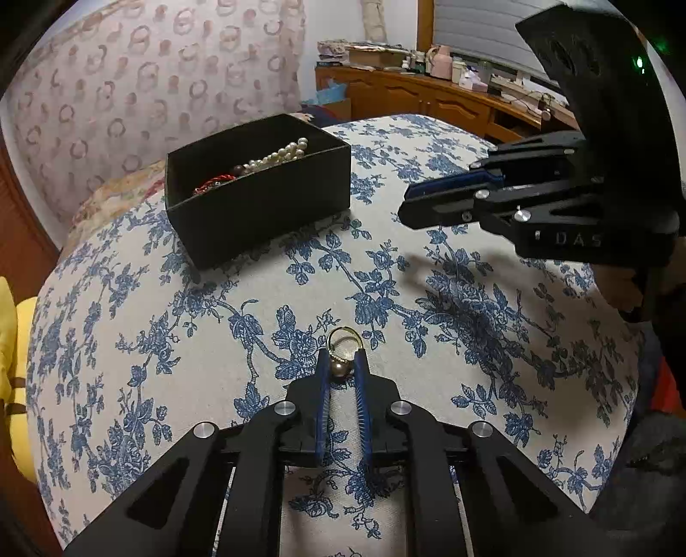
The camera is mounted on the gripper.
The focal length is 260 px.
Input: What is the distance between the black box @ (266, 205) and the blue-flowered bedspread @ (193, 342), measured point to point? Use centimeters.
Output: About 9.8cm.
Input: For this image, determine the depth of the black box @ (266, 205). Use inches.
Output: It's about 6.3in away.
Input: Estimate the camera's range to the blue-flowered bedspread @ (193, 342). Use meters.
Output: Estimated at 0.137m.
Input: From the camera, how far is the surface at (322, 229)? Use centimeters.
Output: The camera is 19.1cm from the surface at (322, 229).
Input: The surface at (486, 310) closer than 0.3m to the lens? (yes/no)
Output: Yes
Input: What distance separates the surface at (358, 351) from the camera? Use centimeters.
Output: The depth is 12.0cm.
